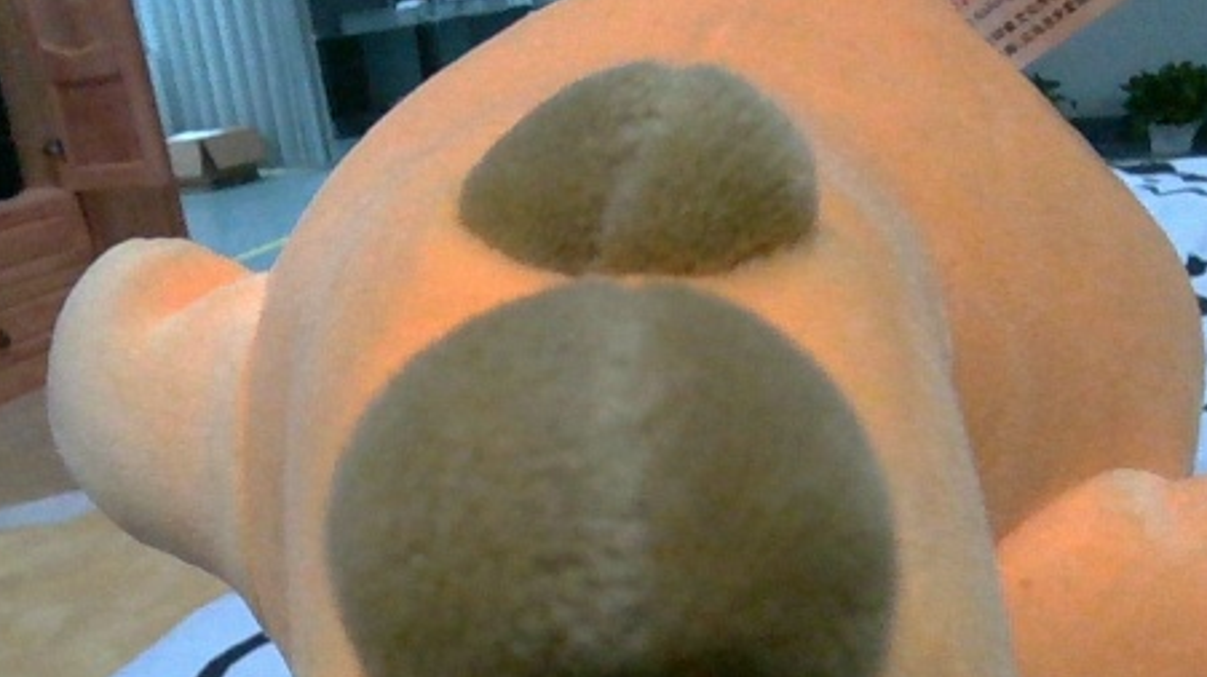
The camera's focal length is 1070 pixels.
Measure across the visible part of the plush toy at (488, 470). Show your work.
Real span ≈ 13.5 cm
Opposite edges: (79, 475), (1190, 464)
Span in the image = √((1190 - 79)² + (475 - 464)²) = 1111 px
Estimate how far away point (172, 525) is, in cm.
12.5
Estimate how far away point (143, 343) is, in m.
0.134
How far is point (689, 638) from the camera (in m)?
0.052
